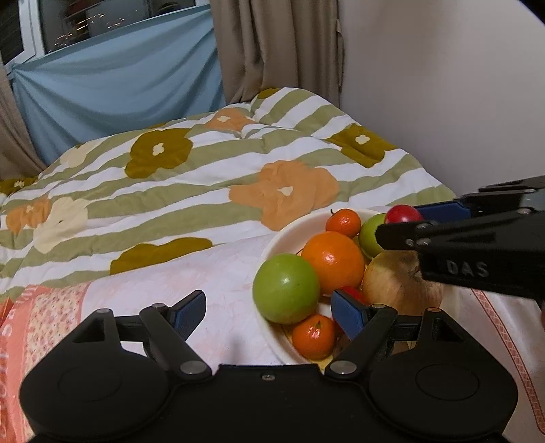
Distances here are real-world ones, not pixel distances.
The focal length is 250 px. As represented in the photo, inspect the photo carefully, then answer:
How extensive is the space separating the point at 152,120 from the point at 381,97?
1.170 meters

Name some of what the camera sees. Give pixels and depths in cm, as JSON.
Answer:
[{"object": "wall", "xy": [443, 85], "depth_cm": 62.2}, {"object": "cream bowl", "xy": [276, 241], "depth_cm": 25.1}, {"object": "pink-and-white cloth", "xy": [177, 273], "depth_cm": 27.2}, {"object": "brownish pear", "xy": [399, 283], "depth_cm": 17.2}, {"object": "green apple", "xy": [286, 288], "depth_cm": 17.9}]

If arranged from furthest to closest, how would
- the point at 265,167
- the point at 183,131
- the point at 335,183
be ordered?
the point at 183,131, the point at 265,167, the point at 335,183

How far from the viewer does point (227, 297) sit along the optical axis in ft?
0.810

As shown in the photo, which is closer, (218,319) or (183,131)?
(218,319)

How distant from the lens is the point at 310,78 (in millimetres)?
1154

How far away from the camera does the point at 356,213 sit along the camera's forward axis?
0.850 feet

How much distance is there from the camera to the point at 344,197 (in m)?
0.625

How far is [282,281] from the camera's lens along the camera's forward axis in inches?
7.09

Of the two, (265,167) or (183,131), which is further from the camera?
(183,131)

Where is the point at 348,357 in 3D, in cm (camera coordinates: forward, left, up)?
(6.7, -2.4, -3.6)

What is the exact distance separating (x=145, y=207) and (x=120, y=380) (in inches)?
26.16

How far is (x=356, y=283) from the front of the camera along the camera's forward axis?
0.695 ft

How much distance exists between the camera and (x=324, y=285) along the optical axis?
0.212 metres

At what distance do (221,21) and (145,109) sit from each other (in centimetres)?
61.5

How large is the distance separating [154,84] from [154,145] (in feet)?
1.920

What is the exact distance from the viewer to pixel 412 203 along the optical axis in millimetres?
555

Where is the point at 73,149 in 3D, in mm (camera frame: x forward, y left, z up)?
(873, 909, 407)
